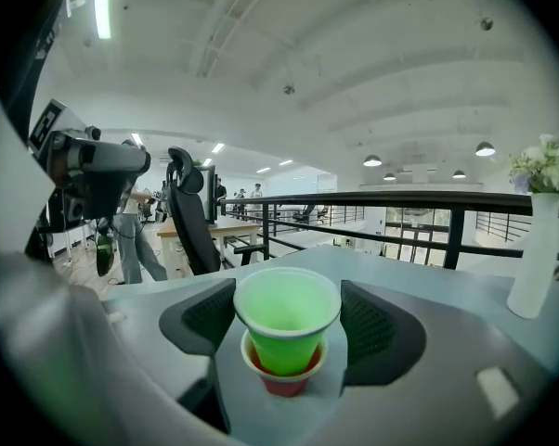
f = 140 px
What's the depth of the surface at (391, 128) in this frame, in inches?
Somewhere near 119.7 in.
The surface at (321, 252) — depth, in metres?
It's roughly 0.573 m from the lens.
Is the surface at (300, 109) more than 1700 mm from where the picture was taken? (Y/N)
Y
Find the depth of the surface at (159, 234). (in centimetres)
I'd estimate 80.1 cm.
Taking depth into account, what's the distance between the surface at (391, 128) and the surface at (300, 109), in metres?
It's about 2.911 m.
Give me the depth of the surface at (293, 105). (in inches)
I'd estimate 116.4 in.
